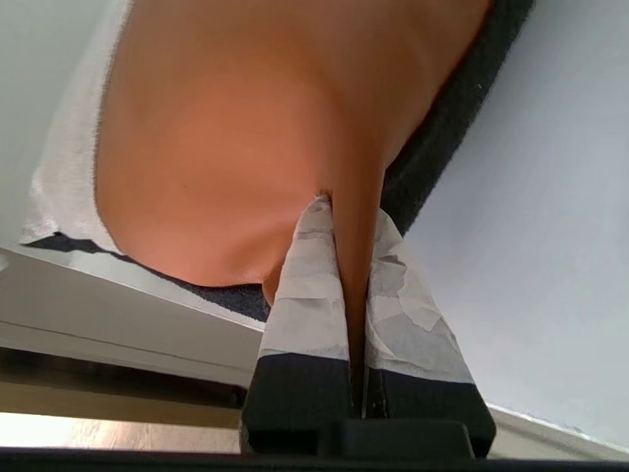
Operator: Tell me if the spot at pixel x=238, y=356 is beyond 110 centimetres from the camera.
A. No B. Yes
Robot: A
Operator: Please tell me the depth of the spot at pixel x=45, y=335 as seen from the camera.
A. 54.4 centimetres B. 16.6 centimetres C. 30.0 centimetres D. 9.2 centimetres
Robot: A
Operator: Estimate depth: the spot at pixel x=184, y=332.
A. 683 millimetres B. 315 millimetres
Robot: A
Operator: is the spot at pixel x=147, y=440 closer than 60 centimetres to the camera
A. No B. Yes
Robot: A
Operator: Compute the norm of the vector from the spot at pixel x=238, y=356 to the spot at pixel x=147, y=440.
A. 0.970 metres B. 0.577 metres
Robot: B
